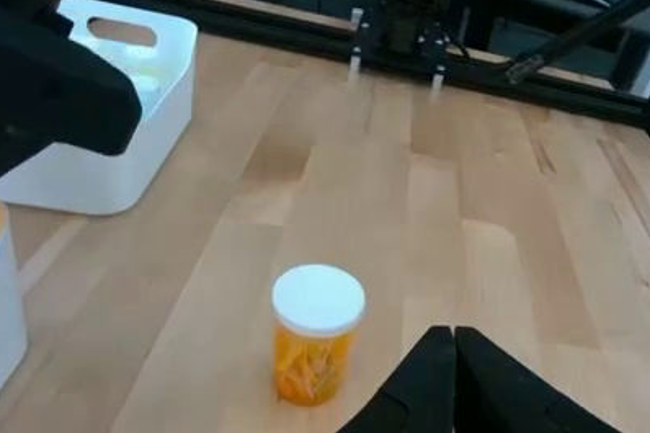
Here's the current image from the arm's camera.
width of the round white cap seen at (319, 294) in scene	4cm
